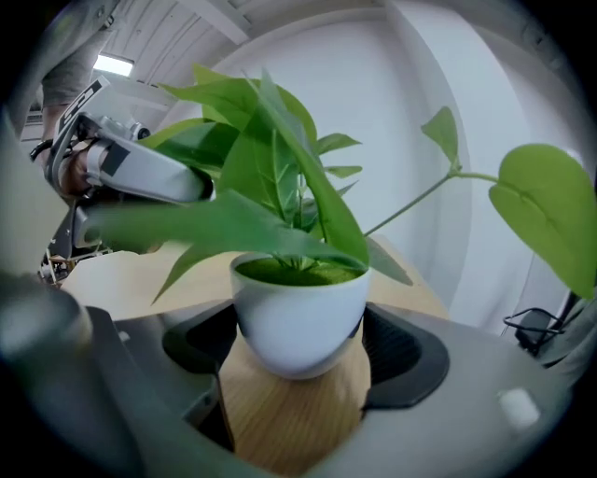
deeper object, the spot at pixel (376,125) vs the spot at pixel (331,124): the spot at pixel (331,124)
distance camera to the spot at pixel (417,241): 0.60 meters
depth to the spot at pixel (389,187): 0.62 meters
camera range to the spot at pixel (383,155): 0.60 meters
distance camera to the spot at pixel (415,253): 0.61 meters
